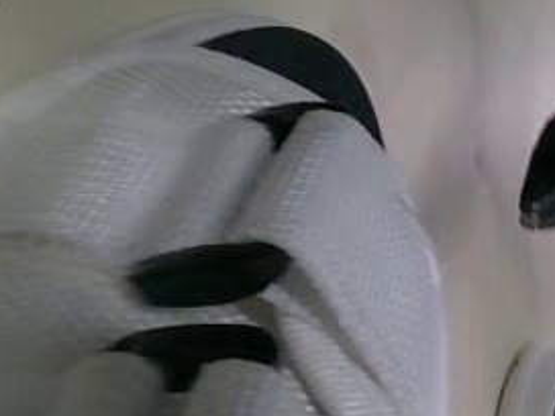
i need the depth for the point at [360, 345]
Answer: 3.7in from the camera.
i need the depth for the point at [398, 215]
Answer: 4.9in from the camera.
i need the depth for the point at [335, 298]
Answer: 3.6in from the camera.
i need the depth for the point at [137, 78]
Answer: 4.5in from the camera.
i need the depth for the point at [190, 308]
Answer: 3.4in from the camera.
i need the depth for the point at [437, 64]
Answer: 8.9in from the camera.
